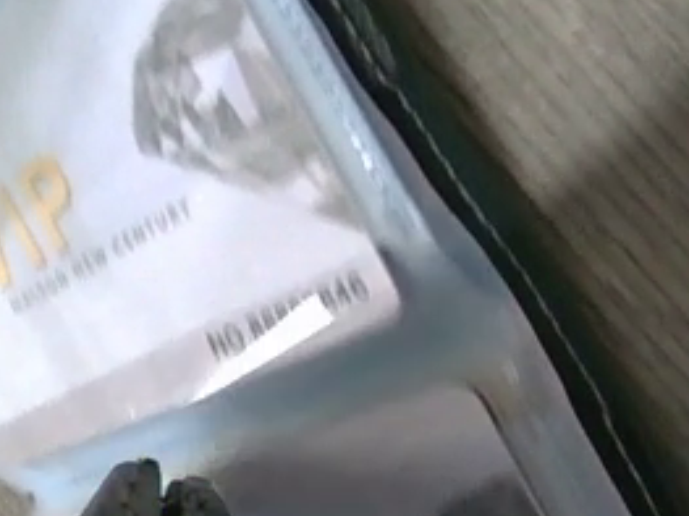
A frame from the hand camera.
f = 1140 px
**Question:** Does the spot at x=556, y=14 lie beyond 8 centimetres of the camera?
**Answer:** Yes.

